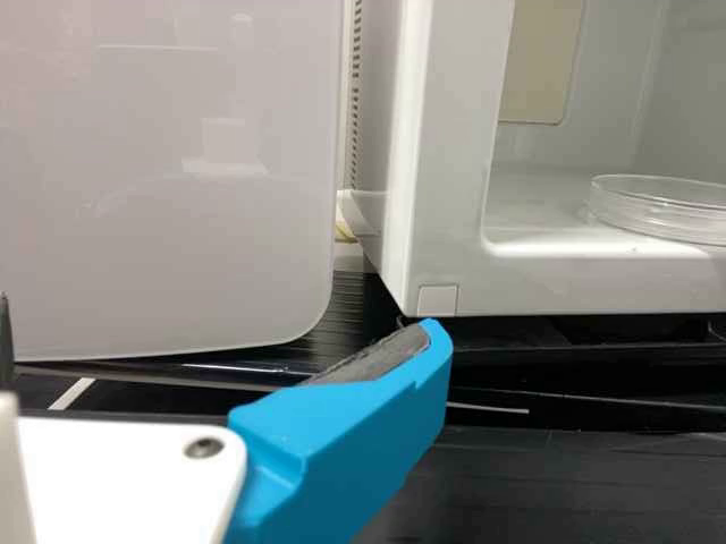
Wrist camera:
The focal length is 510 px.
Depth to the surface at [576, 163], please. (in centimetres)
~46 centimetres
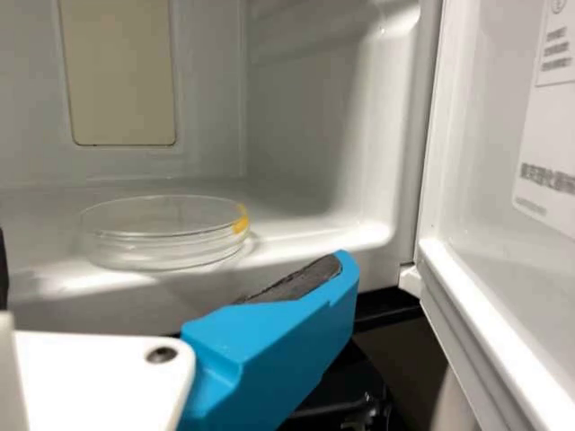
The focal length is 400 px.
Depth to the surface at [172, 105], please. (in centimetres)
~38 centimetres
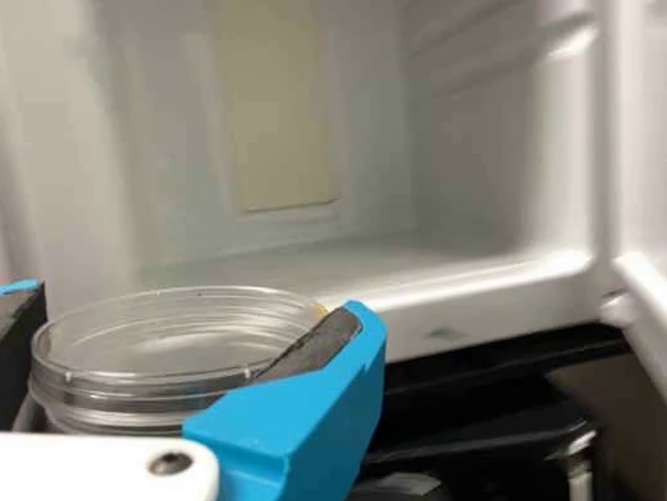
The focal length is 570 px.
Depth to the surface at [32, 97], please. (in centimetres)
~25 centimetres
